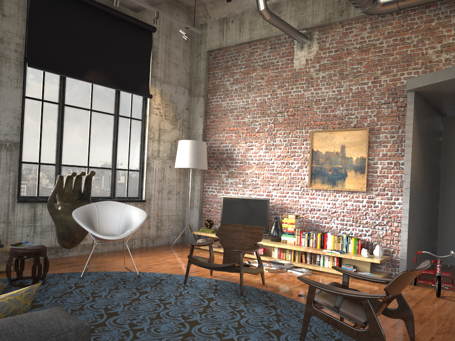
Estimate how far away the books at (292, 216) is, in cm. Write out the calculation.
Edge pixels: (282, 216), (300, 217)
Physical size ≈ 31.6 cm
Size in pixels = √((300 − 282)² + (217 − 216)²) = 18 px
Focal length ≈ 390 px
Depth = focal length × physical size / size in pixels = 390 × 31.6 / 18 = 684.7 cm
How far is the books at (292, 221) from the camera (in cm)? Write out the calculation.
Edge pixels: (282, 221), (299, 221)
Physical size ≈ 31.3 cm
Size in pixels = 299 − 282 = 17 px
Depth = focal length × physical size / size in pixels = 390 × 31.3 / 17 = 718.1 cm
